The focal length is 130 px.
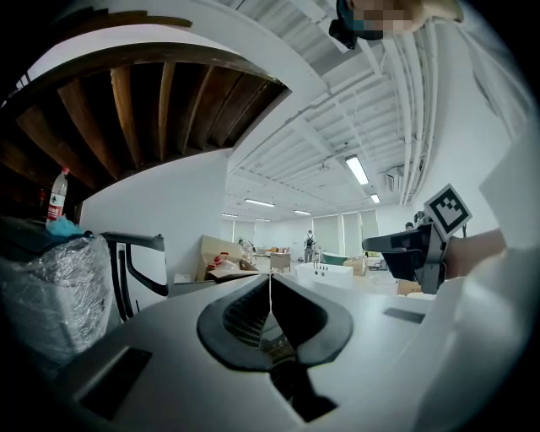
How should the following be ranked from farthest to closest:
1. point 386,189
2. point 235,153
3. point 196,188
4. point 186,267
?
point 386,189
point 235,153
point 196,188
point 186,267

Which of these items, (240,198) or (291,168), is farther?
(240,198)

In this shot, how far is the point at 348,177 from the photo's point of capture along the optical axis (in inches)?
94.71

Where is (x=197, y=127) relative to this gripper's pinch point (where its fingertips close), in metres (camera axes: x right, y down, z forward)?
(-0.761, -0.978, 0.997)

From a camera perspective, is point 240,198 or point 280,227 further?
point 280,227

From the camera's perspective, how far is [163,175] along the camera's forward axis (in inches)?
48.46

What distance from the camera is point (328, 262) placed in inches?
200.91

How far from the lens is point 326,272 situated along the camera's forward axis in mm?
2939

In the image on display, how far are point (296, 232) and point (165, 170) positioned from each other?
5395 millimetres

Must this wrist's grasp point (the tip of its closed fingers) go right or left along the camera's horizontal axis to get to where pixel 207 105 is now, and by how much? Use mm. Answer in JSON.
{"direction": "left", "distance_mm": 534}

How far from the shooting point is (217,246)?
1553 millimetres

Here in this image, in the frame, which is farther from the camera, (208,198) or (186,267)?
(208,198)

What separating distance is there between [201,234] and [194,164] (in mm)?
931

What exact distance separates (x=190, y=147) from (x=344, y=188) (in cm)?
392.1

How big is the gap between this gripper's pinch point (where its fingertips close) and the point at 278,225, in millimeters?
5991

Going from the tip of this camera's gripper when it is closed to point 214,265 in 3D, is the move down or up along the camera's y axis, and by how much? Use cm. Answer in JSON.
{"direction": "down", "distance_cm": 38.0}

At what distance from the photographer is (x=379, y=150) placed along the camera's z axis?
172.0 cm

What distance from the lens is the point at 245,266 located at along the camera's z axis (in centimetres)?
147.7

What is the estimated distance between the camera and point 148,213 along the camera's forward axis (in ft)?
3.646

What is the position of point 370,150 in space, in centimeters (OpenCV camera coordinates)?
(183.5, -113.9, 177.3)

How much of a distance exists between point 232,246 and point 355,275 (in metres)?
4.518

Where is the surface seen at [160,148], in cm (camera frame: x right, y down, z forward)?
(-105.2, -64.6, 95.7)

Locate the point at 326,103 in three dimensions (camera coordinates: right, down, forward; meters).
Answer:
(0.534, -1.005, 0.876)

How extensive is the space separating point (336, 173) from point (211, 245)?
9.578 feet

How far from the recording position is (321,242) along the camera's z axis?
17.827 ft

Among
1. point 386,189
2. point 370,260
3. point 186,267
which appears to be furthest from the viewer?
point 370,260

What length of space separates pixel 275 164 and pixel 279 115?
4.504 feet
